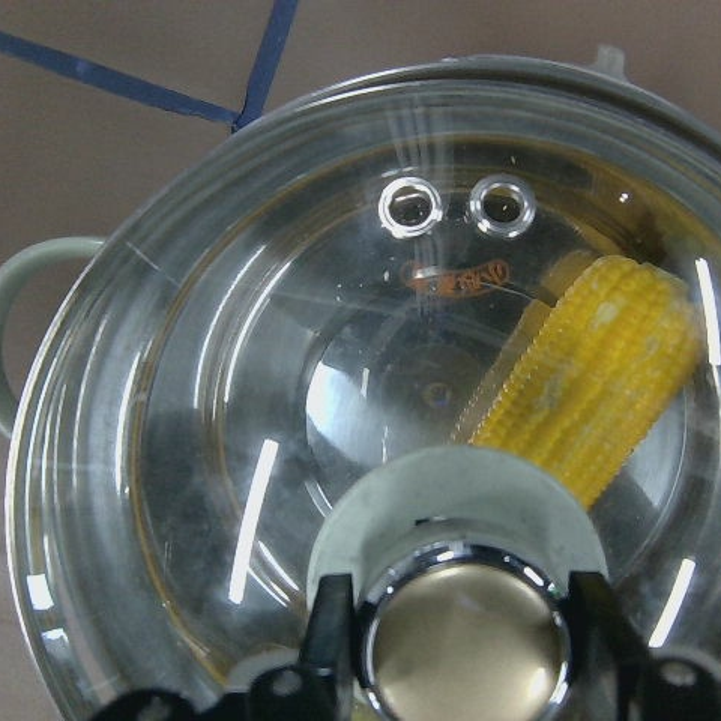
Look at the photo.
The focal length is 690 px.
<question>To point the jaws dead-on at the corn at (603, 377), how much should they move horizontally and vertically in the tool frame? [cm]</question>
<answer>right 5.4 and up 4.6</answer>
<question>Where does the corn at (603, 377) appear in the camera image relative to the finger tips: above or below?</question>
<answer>above</answer>
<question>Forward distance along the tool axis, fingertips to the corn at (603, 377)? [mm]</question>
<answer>81</answer>
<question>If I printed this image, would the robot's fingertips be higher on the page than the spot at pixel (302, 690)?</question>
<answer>yes</answer>
